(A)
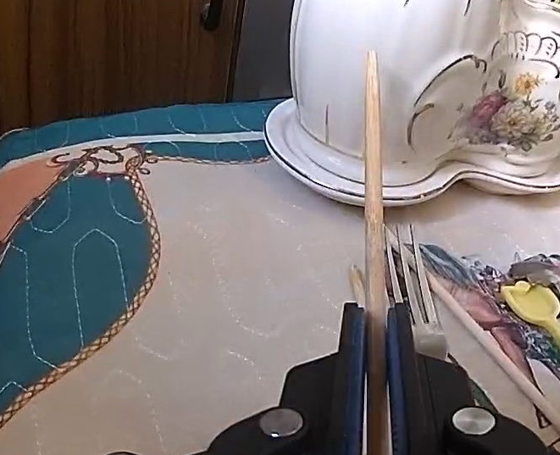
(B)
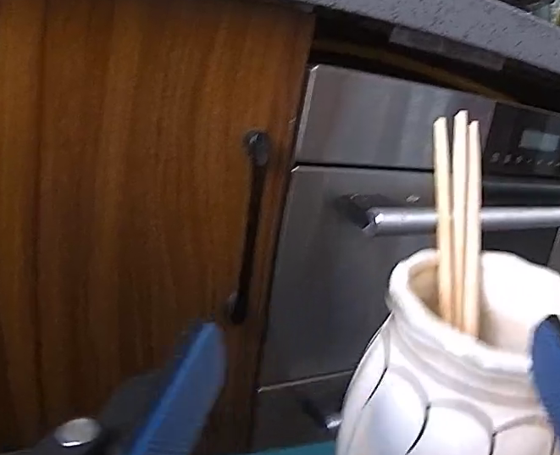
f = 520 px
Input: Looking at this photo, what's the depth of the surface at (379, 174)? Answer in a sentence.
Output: The z-distance from the camera to the surface at (379, 174) is 42.8 cm.
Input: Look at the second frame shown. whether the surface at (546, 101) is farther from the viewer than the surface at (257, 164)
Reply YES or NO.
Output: YES
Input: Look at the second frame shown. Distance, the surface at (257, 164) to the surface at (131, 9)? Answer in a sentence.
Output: Between the surface at (257, 164) and the surface at (131, 9), the distance is 13.4 cm.
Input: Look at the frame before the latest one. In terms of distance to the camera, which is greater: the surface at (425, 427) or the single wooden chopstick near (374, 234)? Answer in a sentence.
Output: Between the single wooden chopstick near (374, 234) and the surface at (425, 427), the one that lies farther from the camera is the single wooden chopstick near (374, 234).
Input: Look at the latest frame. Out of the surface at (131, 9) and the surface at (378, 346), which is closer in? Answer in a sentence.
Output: When the surface at (131, 9) and the surface at (378, 346) are compared by distance to the camera, the closer is the surface at (378, 346).
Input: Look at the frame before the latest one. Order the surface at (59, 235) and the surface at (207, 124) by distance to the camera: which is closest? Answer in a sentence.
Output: For the surface at (59, 235) versus the surface at (207, 124), closer to the camera is the surface at (59, 235).
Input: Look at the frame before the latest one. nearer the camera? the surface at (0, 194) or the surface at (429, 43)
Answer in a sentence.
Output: Depth-wise, of the surface at (0, 194) and the surface at (429, 43), the nearer is the surface at (429, 43).
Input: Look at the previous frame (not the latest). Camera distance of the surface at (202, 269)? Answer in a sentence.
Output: Looking through the camera, the surface at (202, 269) is about 20.7 cm away.
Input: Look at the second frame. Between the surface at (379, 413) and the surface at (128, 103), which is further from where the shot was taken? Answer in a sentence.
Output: Of the surface at (128, 103) and the surface at (379, 413), the more remote from the camera is the surface at (128, 103).
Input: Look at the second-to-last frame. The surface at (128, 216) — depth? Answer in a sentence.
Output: Measured from the camera, the surface at (128, 216) is 22.0 cm away.
